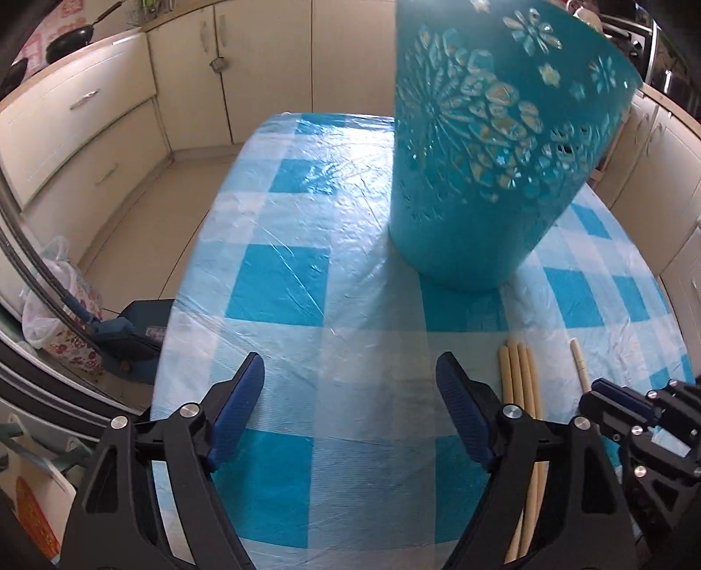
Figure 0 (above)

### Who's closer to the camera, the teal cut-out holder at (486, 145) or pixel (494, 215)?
the teal cut-out holder at (486, 145)

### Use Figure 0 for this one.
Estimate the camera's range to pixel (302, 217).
185 mm

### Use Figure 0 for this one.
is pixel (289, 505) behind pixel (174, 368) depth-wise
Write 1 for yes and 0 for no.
0

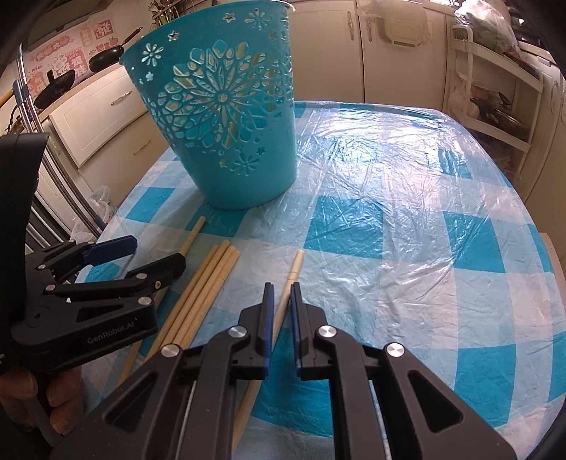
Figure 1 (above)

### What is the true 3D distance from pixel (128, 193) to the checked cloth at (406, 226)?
1276 mm

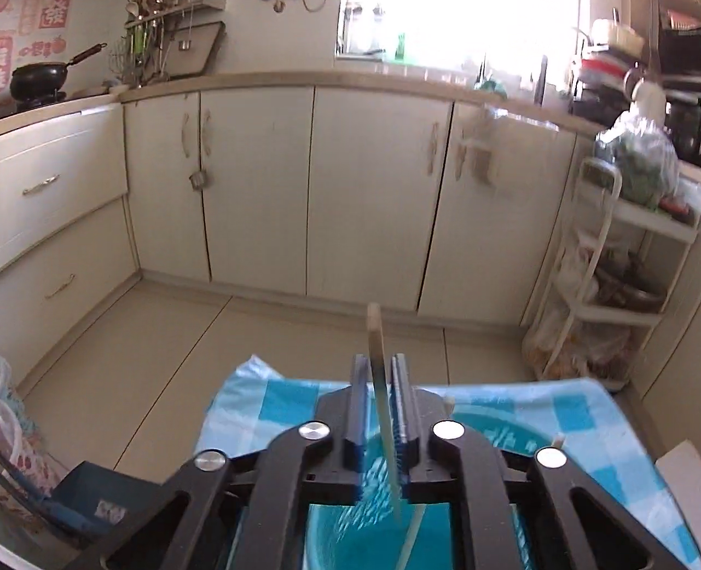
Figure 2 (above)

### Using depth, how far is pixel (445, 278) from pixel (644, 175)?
653 mm

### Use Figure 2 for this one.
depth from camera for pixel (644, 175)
507 mm

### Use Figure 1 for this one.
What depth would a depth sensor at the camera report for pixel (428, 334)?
94 mm

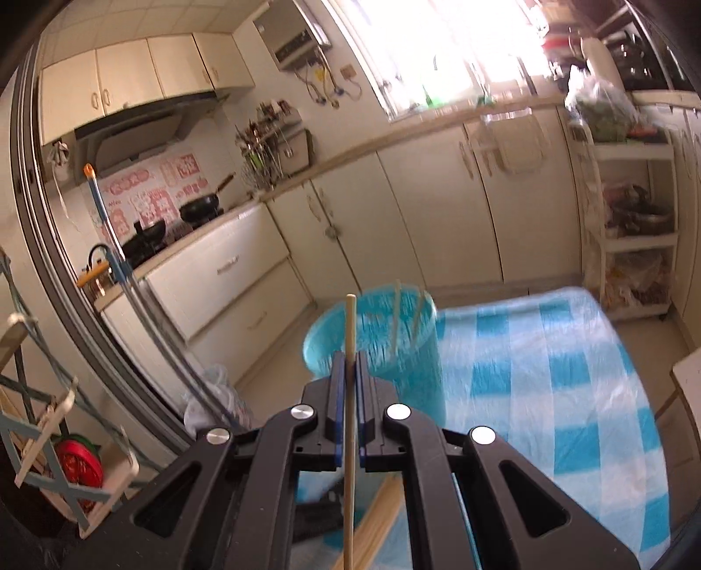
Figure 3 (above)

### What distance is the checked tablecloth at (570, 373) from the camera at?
242 mm

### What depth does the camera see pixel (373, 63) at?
1140 mm

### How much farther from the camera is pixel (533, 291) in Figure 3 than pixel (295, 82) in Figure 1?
132 mm

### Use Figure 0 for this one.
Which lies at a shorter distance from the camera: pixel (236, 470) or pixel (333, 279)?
pixel (236, 470)

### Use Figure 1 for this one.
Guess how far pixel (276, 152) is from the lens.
155 mm

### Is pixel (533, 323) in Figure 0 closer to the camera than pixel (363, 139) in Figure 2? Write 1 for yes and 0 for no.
1

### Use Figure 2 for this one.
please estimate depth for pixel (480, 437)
74 mm

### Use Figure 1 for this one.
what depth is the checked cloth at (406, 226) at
143 mm

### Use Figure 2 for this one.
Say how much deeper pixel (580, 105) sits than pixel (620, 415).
646 mm

